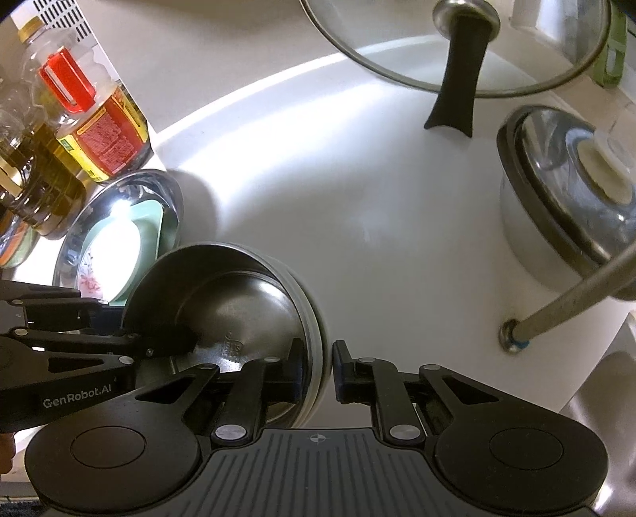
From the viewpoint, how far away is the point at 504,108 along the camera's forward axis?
30.8cm

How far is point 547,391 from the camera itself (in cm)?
18.0

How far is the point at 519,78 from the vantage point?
26.7 cm

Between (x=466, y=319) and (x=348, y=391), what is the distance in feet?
0.548

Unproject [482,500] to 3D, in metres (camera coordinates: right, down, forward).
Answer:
(0.029, 0.038, 0.033)

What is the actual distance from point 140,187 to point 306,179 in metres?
0.200

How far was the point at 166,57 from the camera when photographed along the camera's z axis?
0.219 meters

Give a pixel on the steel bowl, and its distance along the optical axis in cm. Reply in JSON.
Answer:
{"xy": [239, 302], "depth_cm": 16.3}

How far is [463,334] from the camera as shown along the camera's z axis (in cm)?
21.3

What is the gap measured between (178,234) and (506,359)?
30.3 cm

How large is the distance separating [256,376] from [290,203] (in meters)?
0.226

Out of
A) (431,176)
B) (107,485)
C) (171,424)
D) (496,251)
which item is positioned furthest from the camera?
(431,176)

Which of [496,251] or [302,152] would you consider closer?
[496,251]

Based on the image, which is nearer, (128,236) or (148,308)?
(148,308)

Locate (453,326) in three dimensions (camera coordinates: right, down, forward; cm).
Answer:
(11.2, 4.2, 21.7)

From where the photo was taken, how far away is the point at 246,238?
279 millimetres

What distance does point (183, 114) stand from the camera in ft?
0.944

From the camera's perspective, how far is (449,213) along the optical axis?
0.846 ft
